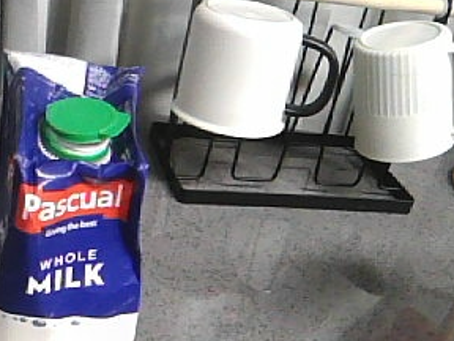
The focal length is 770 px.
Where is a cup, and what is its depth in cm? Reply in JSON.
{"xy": [245, 41], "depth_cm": 57.6}
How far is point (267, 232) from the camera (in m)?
0.65
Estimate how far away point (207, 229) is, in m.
0.64
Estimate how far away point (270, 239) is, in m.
0.64
